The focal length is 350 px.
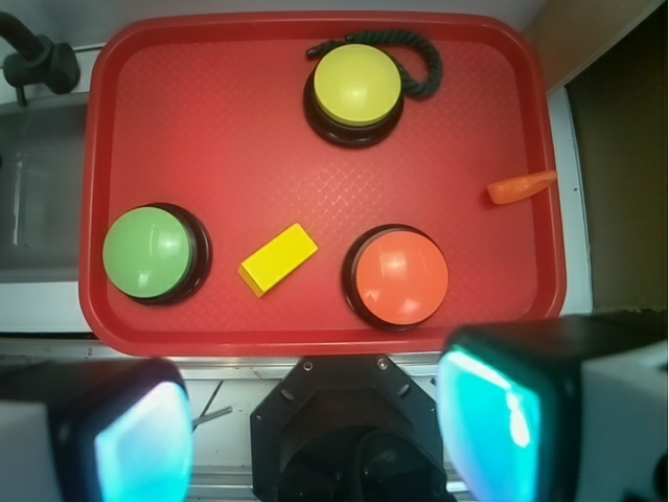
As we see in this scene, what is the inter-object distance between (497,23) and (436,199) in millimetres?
181

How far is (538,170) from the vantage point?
0.986 ft

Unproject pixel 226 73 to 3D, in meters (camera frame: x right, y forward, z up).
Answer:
(-0.082, 0.304, 0.164)

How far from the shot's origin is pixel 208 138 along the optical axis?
0.298 m

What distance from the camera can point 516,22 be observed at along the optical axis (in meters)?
0.307

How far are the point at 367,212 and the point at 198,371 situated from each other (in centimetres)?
20.0

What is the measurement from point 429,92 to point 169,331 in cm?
30.7

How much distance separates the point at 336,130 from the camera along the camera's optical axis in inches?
11.17

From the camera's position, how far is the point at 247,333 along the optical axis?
0.935ft

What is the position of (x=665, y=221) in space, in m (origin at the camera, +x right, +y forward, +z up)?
(0.265, 0.234, 0.027)

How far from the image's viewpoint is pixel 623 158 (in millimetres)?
269

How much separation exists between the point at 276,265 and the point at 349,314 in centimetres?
7.4

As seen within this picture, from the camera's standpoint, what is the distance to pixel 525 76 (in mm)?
308

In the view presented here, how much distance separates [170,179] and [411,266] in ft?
0.701

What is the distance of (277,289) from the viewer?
29.0cm

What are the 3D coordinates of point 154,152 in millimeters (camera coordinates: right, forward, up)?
(-143, 297, 91)

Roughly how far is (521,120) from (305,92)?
203 mm

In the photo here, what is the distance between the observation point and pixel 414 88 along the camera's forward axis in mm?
303
